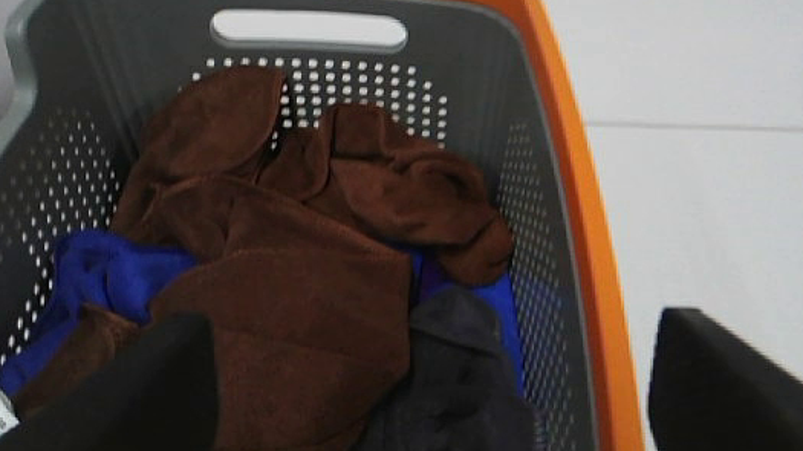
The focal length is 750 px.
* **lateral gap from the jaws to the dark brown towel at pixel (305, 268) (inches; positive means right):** -2
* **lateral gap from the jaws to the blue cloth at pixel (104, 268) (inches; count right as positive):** -6
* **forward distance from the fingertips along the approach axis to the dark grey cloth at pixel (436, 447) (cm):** 16
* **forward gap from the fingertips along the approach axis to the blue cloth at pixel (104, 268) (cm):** 24
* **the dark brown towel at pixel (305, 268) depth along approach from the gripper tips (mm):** 224
